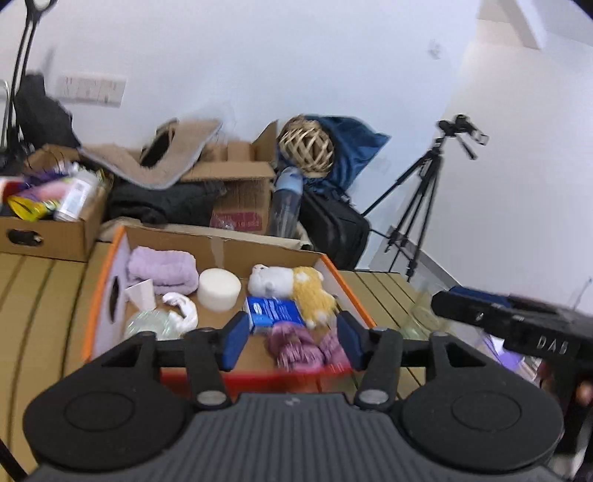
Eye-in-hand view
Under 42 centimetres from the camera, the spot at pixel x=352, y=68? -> no
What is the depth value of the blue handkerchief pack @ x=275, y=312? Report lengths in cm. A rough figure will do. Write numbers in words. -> thirty-seven centimetres
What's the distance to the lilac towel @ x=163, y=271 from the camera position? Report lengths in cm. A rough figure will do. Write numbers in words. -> thirty-four centimetres
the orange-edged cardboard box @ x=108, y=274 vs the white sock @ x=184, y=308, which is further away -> the white sock
